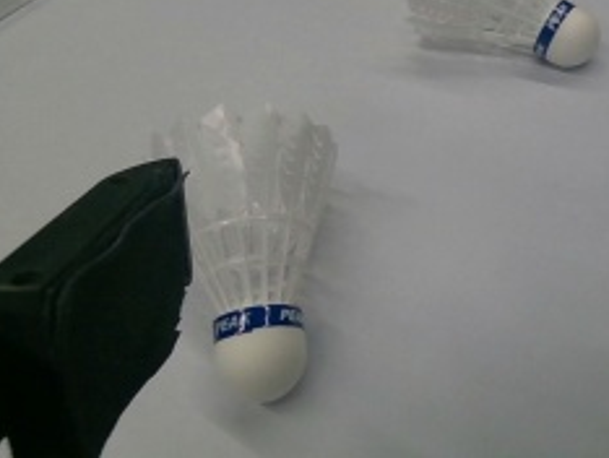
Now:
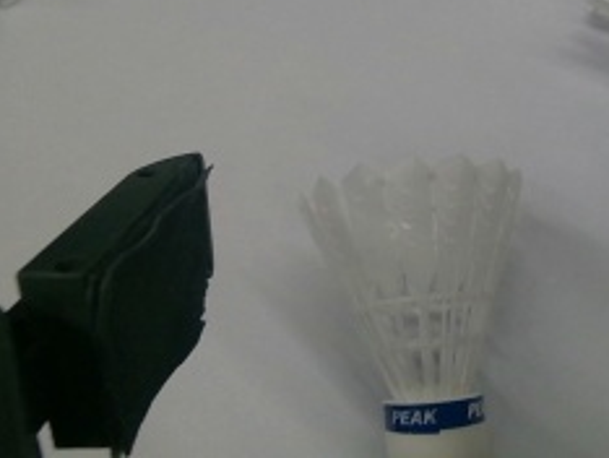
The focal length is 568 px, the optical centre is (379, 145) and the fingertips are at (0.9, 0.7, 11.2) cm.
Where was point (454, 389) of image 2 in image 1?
[269, 299]
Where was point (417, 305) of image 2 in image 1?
[235, 226]
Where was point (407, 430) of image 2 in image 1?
[227, 335]
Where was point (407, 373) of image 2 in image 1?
[228, 289]
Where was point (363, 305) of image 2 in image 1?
[193, 239]
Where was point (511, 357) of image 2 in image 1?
[338, 293]
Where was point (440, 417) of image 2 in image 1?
[253, 319]
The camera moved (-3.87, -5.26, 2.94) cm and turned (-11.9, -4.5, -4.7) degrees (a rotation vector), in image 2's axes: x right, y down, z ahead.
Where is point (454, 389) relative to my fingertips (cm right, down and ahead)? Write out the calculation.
In image 1: (269, 299)
Lens distortion: small
Without the rotation = (269, 299) rotated by (11.9, 4.5, 4.7) degrees = (311, 169)
Disparity in y = 169 - 389 = -220 px
Pixels from centre = 169 - 145 = 24 px
Depth = (focal length * move down - pixels from centre * move ahead) / disparity = (568 * (-5.26) - 24 * 2.94) / (-220) = (-2987.68 - 70.56) / (-220) = -3058.24 / (-220) = 13.9 cm
Right of the camera = (x - centre x) * depth / focal length = (454 - 379) * 13.9 / 568 = 1.8 cm
Down from the camera = (y - centre y) * depth / focal length = (389 - 145) * 13.9 / 568 = 6.0 cm
From the fingertips = (right, down, depth) - fingertips = (1.8, 6.0, 13.9) - (0.9, 0.7, 11.2) = (0.9, 5.3, 2.7) cm
Is that point where the fingertips would close? no
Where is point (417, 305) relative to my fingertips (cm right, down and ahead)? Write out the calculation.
In image 1: (235, 226)
Lens distortion: small
Without the rotation = (235, 226) rotated by (11.9, 4.5, 4.7) degrees = (281, 97)
Disparity in y = 97 - 305 = -208 px
Pixels from centre = 97 - 145 = -48 px
Depth = (focal length * move down - pixels from centre * move ahead) / disparity = (568 * (-5.26) - (-48) * 2.94) / (-208) = (-2987.68 - (-141.12)) / (-208) = -2846.56 / (-208) = 13.7 cm
Right of the camera = (x - centre x) * depth / focal length = (417 - 379) * 13.7 / 568 = 0.9 cm
Down from the camera = (y - centre y) * depth / focal length = (305 - 145) * 13.7 / 568 = 3.9 cm
From the fingertips = (right, down, depth) - fingertips = (0.9, 3.9, 13.7) - (0.9, 0.7, 11.2) = (0.0, 3.2, 2.5) cm
Is that point where the fingertips would close? no
